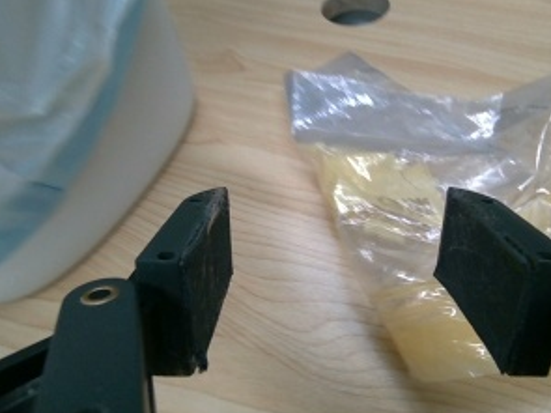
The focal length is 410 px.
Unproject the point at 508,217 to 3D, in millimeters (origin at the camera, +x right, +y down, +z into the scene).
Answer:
(50, 2, 83)

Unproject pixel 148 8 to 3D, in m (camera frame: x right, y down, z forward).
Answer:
(-0.053, -0.083, 0.173)

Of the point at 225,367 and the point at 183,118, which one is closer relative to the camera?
the point at 225,367

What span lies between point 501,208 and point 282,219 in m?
0.121

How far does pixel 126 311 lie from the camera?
0.066m

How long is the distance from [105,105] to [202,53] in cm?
14.4

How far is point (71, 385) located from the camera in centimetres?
5.3

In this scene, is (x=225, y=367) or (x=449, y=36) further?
(x=449, y=36)

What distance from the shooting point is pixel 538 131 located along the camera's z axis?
0.203 metres

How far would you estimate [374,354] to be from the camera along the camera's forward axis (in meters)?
0.157

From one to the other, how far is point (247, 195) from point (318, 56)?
0.379ft

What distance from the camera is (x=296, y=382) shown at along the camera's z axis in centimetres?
15.6

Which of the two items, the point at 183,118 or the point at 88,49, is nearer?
the point at 88,49

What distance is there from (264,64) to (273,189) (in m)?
0.105

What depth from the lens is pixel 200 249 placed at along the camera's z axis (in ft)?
0.263

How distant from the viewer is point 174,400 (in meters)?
0.160

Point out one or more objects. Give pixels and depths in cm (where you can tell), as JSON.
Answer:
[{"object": "clear plastic bag", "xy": [432, 213]}, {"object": "table", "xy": [266, 290], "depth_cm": 18.0}]

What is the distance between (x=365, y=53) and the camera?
26.1 centimetres
